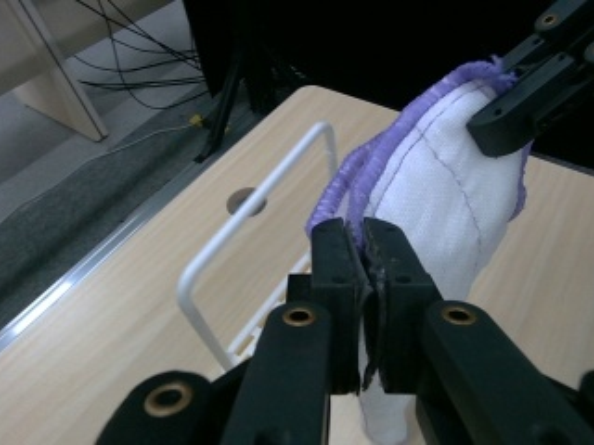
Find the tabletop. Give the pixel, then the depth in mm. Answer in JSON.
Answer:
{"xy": [201, 203], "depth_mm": 506}

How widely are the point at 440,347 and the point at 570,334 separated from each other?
380 millimetres

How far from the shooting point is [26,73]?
1.333 metres

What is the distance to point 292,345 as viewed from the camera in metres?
0.062

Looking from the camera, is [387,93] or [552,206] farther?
[387,93]

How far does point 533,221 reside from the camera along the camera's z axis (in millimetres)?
431

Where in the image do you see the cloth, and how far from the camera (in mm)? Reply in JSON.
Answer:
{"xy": [433, 195], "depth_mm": 146}

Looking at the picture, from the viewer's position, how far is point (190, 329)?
401mm

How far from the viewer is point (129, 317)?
0.416 metres

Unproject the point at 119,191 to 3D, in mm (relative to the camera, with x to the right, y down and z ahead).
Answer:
(-615, -106, 1440)

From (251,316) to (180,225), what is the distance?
6.07 inches

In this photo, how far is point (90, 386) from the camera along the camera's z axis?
14.79 inches

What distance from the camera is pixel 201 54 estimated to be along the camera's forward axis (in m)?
1.390

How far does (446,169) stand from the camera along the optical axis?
148mm

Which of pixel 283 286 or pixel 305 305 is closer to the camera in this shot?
pixel 305 305

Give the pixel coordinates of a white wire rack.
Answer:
[221,234]

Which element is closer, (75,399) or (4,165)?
(75,399)

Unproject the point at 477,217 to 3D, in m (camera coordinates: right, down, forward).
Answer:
(0.070, -0.002, 0.152)

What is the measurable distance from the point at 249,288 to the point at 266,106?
1.250 metres
